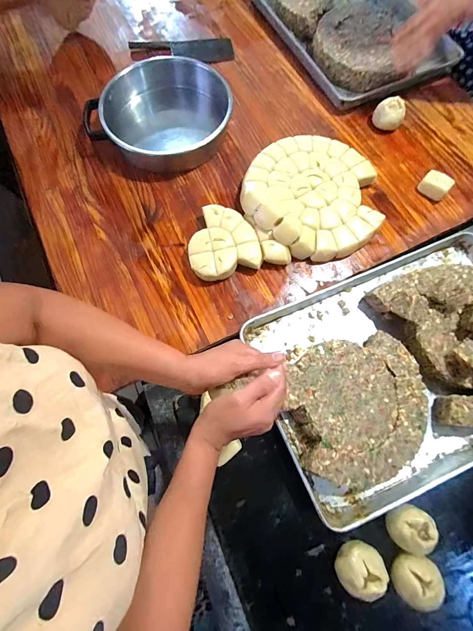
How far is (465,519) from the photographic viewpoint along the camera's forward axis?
64.6 cm

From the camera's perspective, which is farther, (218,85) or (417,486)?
(218,85)

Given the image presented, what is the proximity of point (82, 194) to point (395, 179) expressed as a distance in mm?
792

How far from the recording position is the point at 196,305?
0.667 metres

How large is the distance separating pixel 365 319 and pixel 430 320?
0.121 metres

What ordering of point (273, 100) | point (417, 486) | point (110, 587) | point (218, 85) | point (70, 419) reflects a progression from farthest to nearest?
1. point (273, 100)
2. point (218, 85)
3. point (417, 486)
4. point (70, 419)
5. point (110, 587)

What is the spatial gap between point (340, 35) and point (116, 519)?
120.3 centimetres

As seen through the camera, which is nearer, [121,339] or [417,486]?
[121,339]

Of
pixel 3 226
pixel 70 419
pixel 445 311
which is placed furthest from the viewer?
pixel 3 226

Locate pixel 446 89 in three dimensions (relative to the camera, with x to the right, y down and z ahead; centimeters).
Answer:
(68.3, -75.0, 101.0)

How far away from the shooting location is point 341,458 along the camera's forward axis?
0.579 meters

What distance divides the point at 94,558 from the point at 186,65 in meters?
1.018

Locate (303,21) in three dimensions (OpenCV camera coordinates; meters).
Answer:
(0.198, -0.888, 0.879)

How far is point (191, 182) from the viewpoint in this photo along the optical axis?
75.2cm

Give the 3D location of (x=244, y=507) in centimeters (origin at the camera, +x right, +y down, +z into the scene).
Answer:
(1.1, 35.9, 61.7)

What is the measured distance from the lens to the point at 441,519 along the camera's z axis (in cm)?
62.8

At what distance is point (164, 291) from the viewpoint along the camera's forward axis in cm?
67.1

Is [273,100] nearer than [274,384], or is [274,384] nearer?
[274,384]

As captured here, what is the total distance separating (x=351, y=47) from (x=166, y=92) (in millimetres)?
531

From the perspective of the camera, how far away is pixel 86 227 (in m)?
0.720

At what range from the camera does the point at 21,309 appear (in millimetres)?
320

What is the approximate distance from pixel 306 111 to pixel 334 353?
0.661 m

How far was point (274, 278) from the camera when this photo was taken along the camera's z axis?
0.696 meters
